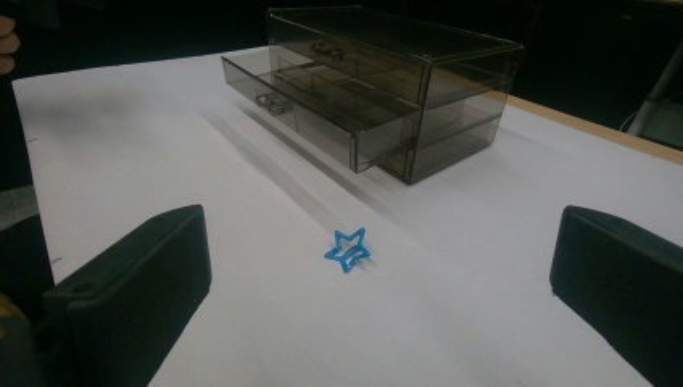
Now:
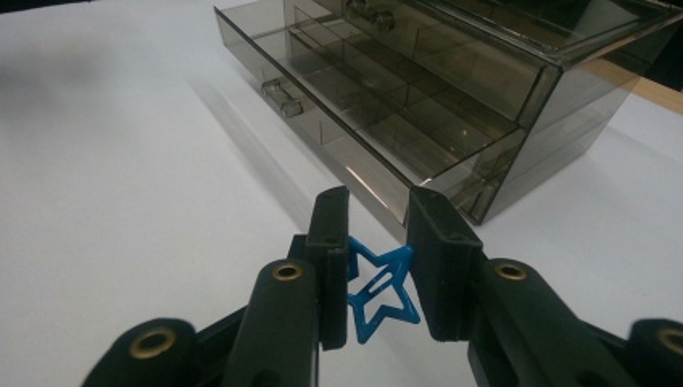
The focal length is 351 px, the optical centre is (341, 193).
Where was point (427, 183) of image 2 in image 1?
[362, 133]
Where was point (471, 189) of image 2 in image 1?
[398, 156]
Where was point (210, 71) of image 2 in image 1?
[214, 106]
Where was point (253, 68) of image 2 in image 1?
[249, 93]
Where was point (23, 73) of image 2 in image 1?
[73, 109]
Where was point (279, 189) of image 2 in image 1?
[268, 170]
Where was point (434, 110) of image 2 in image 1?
[372, 109]
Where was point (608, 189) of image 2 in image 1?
[505, 165]
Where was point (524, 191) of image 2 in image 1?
[442, 164]
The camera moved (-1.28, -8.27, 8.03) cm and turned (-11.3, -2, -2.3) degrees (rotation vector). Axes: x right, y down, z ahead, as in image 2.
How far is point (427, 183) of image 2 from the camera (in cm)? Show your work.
Same point in image 1: (362, 133)
Lens distortion: small
Without the rotation = (362, 133) rotated by (11.3, 2, 2.3) degrees = (380, 59)
Parallax in y = 59 - 183 = -124 px
Pixels from centre = 59 - 193 = -134 px
Depth = (focal length · move down - pixels from centre · move ahead) / parallax = (351 · (-8.27) - (-134) · 8.03) / (-124) = (-2902.77 - (-1076.02)) / (-124) = -1826.75 / (-124) = 14.7 cm
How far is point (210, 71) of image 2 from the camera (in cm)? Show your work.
Same point in image 1: (214, 106)
Lens distortion: small
Without the rotation = (214, 106) rotated by (11.3, 2, 2.3) degrees = (224, 24)
Parallax in y = 24 - 71 = -47 px
Pixels from centre = 24 - 193 = -169 px
Depth = (focal length · move down - pixels from centre · move ahead) / parallax = (351 · (-8.27) - (-169) · 8.03) / (-47) = (-2902.77 - (-1357.07)) / (-47) = -1545.7 / (-47) = 32.9 cm
